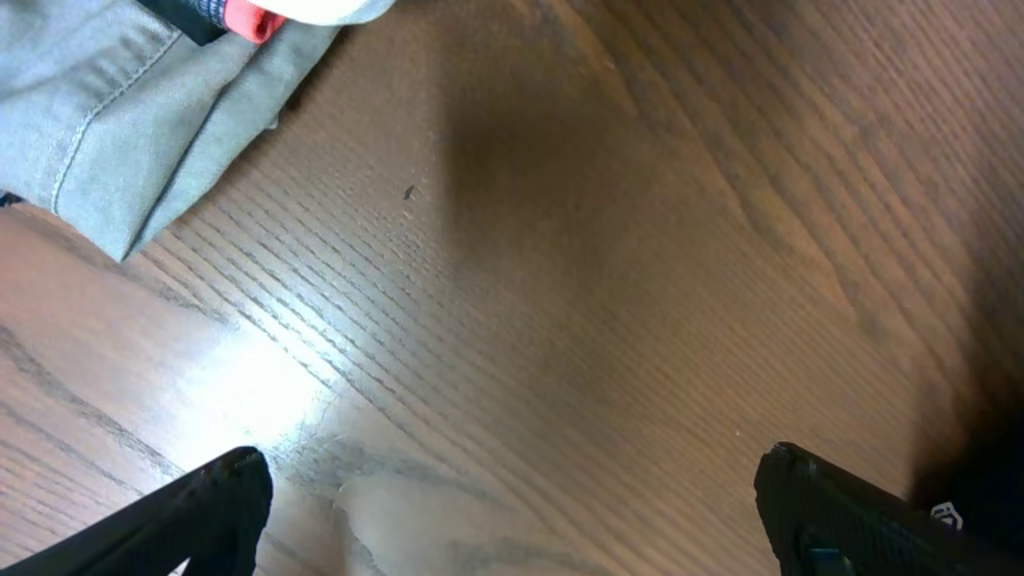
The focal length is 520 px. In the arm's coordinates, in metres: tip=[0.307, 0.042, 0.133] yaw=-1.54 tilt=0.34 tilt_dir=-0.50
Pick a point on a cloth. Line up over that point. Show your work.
Cloth: at (136, 106)
Going straight down, the gripper lands at: (457, 311)
Offset right in the picture ≈ -0.102 m
Offset up in the picture ≈ 0.078 m
Picture right, in the arm's axes = (cos(yaw), sin(yaw)) = (cos(-1.54), sin(-1.54)) = (0.031, -1.000)
Picture up, in the arm's axes = (-sin(yaw), cos(yaw)) = (1.000, 0.031)
Move = offset right · picture right + offset up · picture up = -0.102 · (0.031, -1.000) + 0.078 · (1.000, 0.031) = (0.075, 0.104) m
New position = tip + move = (0.307, 0.042) + (0.075, 0.104) = (0.382, 0.146) m
Length of the move = √(0.075² + 0.104²) = 0.128 m
Lined up before the move (within 0.02 m)? 0.128 ≥ 0.02, so no
